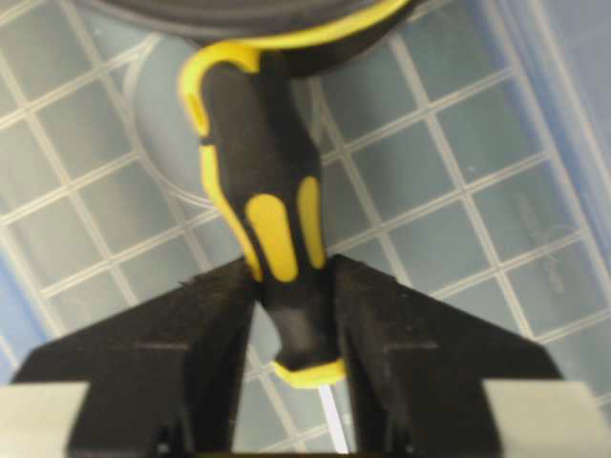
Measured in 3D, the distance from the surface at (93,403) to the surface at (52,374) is 0.3 in.
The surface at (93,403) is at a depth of 3.1 in.
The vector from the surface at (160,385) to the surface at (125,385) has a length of 0.2 in.
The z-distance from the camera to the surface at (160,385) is 3.1 in.
